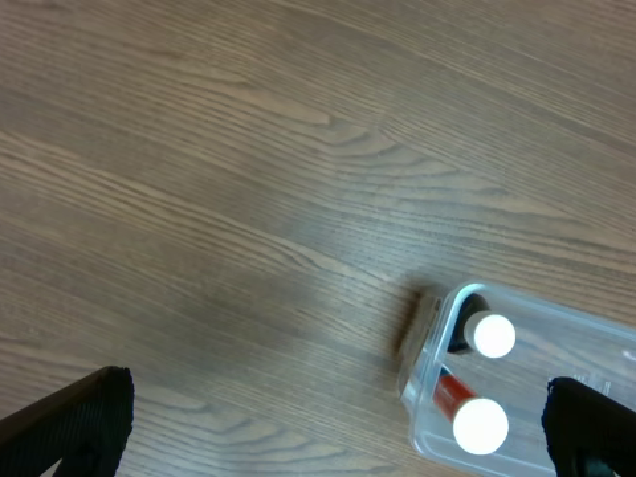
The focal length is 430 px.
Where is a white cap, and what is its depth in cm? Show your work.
Pixel: (481, 422)
Endpoints: (453, 425), (508, 425)
Apparent size = 508 - 453 = 55 px
Physical size ≈ 3.4 cm
Depth = focal length * physical size / apparent size = 430 * 3.4 / 55 = 26.6 cm
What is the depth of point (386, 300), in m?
0.400
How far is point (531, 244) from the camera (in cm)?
41.8
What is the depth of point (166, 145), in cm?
38.3
